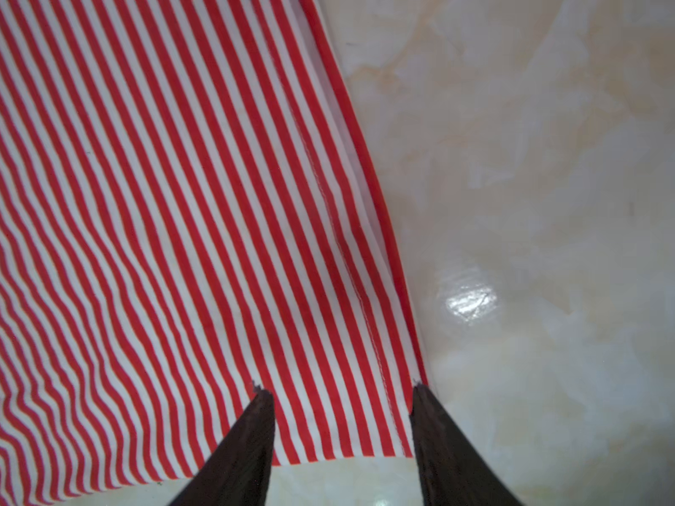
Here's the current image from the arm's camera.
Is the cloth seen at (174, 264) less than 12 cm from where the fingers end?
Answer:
Yes
